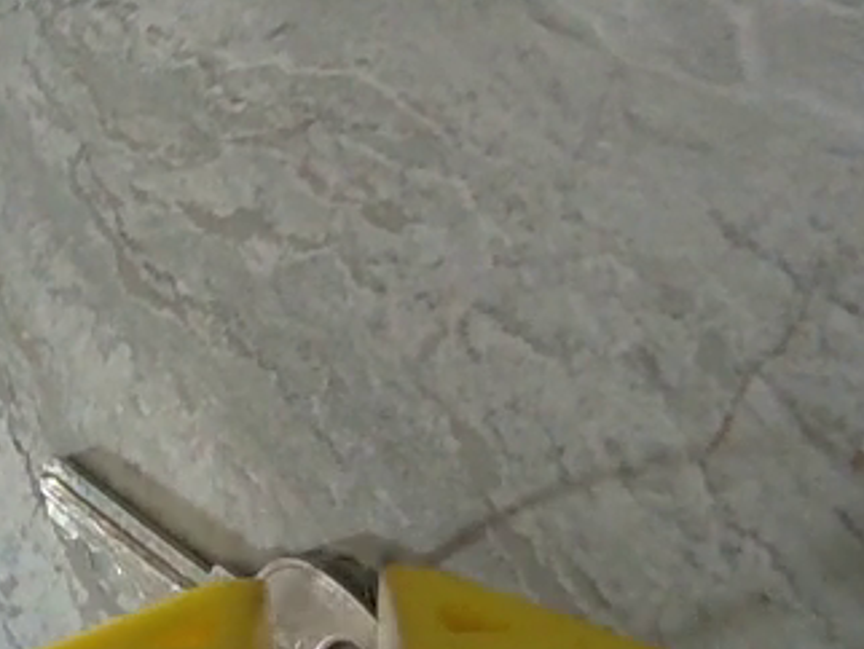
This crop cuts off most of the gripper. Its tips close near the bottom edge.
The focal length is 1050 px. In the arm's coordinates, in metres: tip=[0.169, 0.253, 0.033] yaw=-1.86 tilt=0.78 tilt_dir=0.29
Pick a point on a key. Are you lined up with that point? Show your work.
Key: at (124, 532)
Where the gripper would land, going straight down: (410, 596)
Gap right in the image ≈ -0.037 m
Gap up in the image ≈ 0.006 m
Image right, in the arm's axes = (cos(yaw), sin(yaw)) = (cos(-1.86), sin(-1.86)) = (-0.285, -0.958)
Image up, in the arm's axes = (-sin(yaw), cos(yaw)) = (0.958, -0.285)
Move = gap right × image right + gap up × image up = -0.037 × (-0.285, -0.958) + 0.006 × (0.958, -0.285) = (0.016, 0.034) m
Goal = tip + move = (0.169, 0.253) + (0.016, 0.034) = (0.185, 0.287) m
Length of the move = √(0.016² + 0.034²) = 0.038 m
Lined up (within 0.02 m)? 0.038 ≥ 0.02, so no
